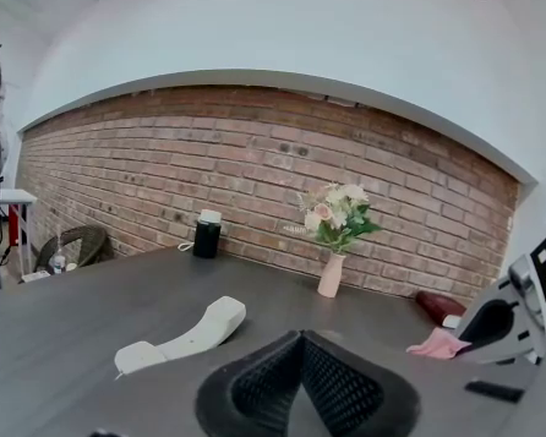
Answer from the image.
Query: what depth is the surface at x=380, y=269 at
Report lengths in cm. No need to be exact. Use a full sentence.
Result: From where the picture was taken, the surface at x=380, y=269 is about 60 cm away.
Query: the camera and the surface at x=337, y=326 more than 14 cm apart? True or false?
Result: true
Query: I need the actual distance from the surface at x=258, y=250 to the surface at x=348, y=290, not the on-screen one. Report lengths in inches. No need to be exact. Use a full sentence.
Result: As the crow flies, the surface at x=258, y=250 to the surface at x=348, y=290 is 14 in.
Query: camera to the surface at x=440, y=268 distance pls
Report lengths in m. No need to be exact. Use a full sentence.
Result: The surface at x=440, y=268 lies at roughly 0.55 m from the camera.
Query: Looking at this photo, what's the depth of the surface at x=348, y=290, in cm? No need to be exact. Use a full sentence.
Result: From where the picture was taken, the surface at x=348, y=290 is about 57 cm away.
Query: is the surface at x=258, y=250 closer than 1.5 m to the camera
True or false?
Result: true
